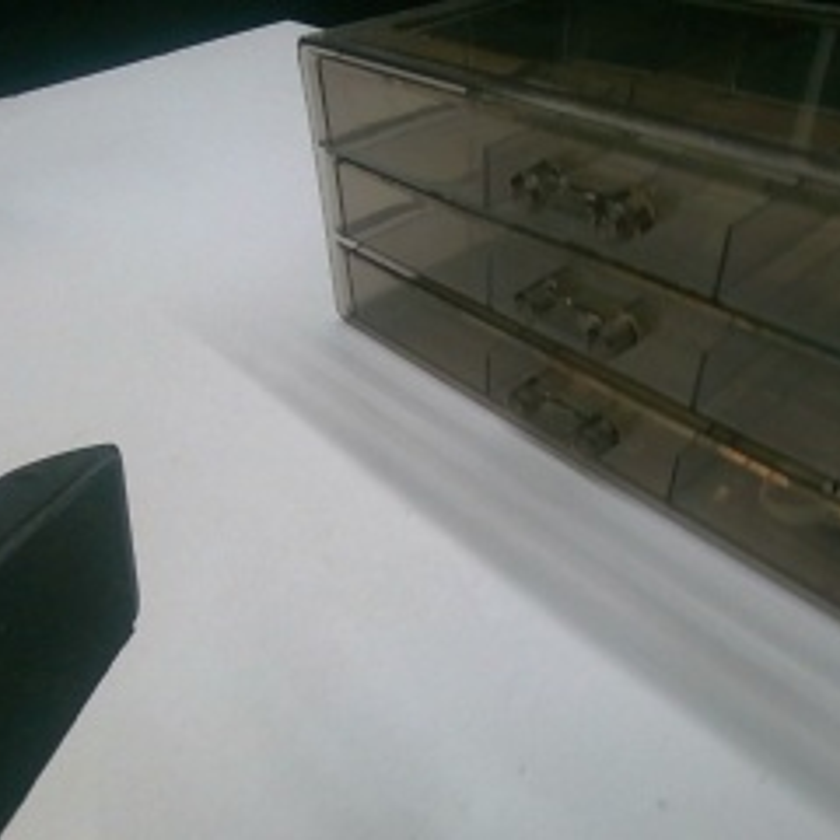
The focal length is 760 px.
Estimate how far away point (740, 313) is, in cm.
16.8
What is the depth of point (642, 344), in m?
0.193
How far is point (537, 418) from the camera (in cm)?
23.6
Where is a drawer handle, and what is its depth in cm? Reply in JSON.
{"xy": [572, 421], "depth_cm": 22.4}
